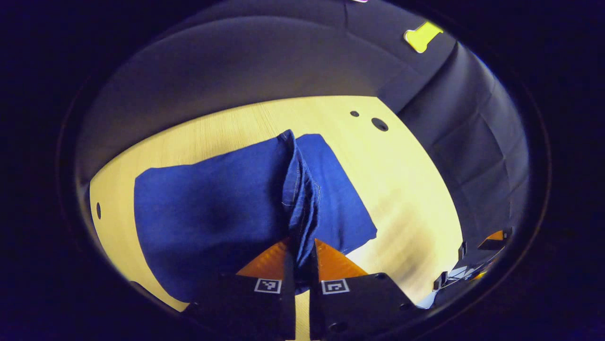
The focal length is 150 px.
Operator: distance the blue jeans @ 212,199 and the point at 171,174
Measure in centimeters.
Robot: Approx. 8.2cm.
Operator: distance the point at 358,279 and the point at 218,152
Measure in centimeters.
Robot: Approx. 24.9cm.
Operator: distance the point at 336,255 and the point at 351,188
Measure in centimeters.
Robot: Approx. 12.7cm.
